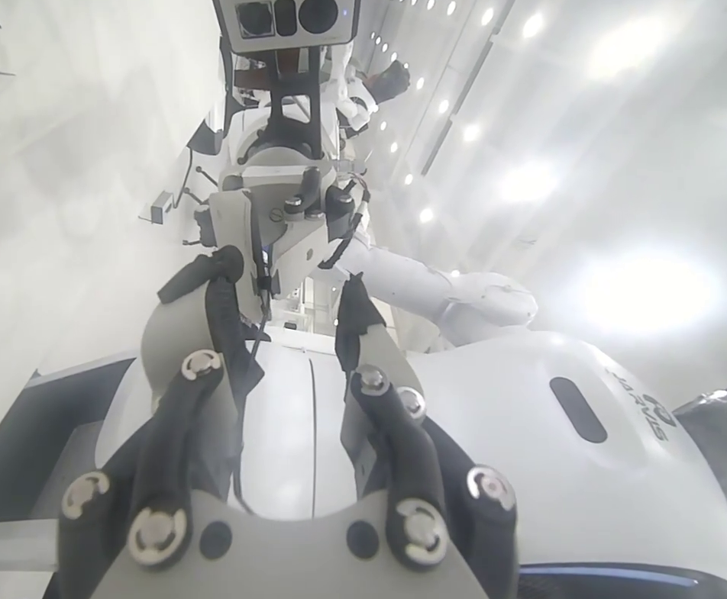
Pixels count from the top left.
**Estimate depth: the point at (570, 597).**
35.6 centimetres, roughly.

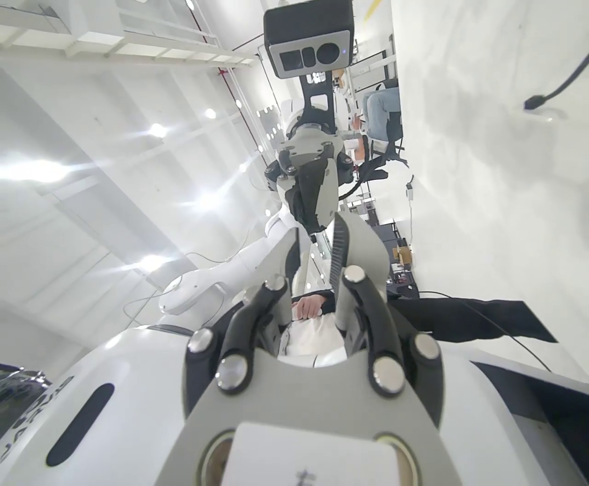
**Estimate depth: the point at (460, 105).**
19.5 centimetres, roughly.

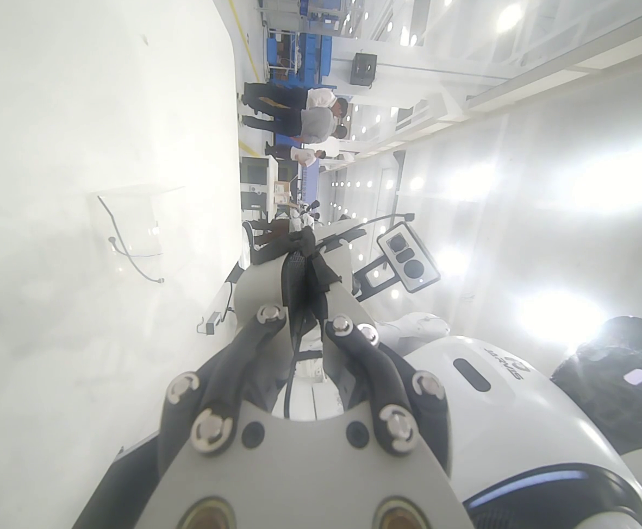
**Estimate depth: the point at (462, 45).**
397.9 centimetres, roughly.

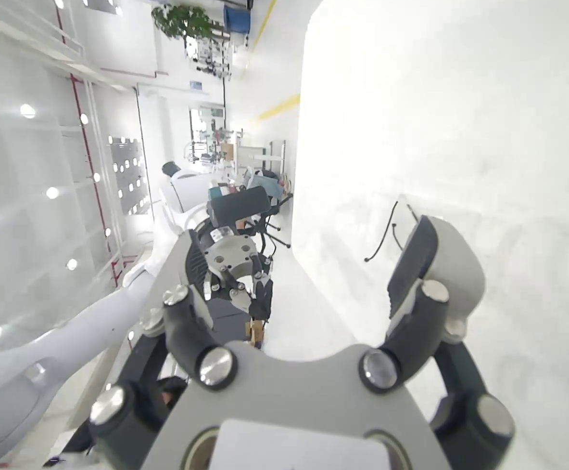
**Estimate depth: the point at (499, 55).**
14.2 centimetres, roughly.

